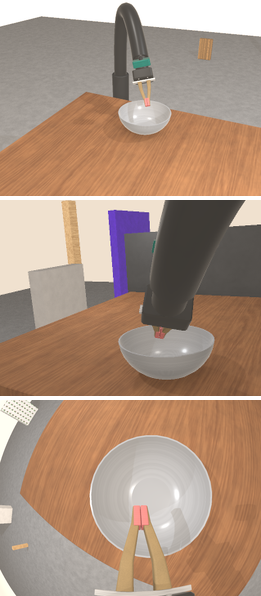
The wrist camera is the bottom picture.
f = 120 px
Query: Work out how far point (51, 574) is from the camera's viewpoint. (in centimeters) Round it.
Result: 106 centimeters
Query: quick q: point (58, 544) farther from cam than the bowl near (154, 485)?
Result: yep
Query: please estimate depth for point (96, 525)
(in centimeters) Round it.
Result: 26 centimeters
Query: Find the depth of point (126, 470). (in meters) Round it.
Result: 0.23 meters
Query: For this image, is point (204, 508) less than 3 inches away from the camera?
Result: nope
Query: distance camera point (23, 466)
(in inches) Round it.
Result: 53 inches
